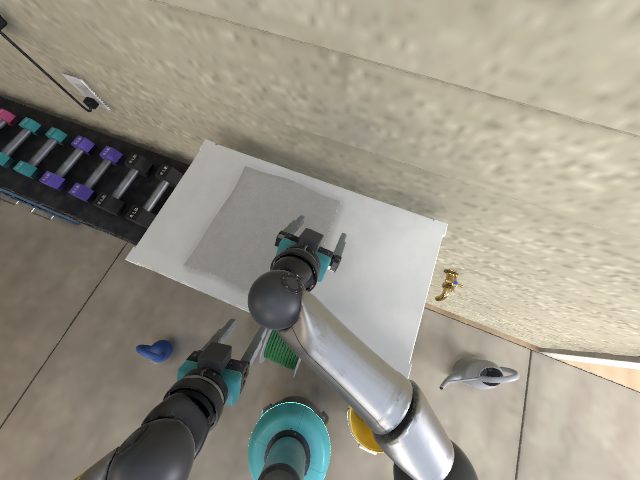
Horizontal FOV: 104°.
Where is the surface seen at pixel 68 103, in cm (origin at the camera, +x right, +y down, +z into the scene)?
(-97.8, -53.1, 98.3)

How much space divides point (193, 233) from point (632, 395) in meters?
2.494

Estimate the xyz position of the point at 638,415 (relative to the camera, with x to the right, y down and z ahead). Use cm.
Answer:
(183.2, 101.0, 145.5)

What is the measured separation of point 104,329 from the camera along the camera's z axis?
5.270 ft

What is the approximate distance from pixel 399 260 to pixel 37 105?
1.664 meters

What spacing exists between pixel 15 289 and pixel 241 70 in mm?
2312

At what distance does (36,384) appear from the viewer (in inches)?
59.29

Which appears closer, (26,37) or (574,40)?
(574,40)

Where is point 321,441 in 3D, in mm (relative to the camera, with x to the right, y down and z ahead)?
(6, 868, 1090)

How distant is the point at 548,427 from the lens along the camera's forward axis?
1436 millimetres

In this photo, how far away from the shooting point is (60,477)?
1.362m

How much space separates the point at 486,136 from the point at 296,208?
398 mm

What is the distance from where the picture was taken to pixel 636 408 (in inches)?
57.71

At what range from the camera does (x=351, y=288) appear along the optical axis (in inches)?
21.64

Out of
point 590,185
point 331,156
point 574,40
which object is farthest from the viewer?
point 331,156

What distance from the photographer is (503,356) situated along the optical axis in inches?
61.24

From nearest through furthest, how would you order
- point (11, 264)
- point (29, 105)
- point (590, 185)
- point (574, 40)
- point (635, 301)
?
point (574, 40) → point (590, 185) → point (635, 301) → point (29, 105) → point (11, 264)

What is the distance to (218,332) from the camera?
428 millimetres

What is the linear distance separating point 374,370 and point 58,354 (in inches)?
85.94

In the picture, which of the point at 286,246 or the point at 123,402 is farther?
the point at 123,402

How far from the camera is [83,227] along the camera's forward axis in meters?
1.833

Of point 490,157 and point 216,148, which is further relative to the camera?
point 216,148

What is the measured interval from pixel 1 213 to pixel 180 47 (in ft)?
8.125
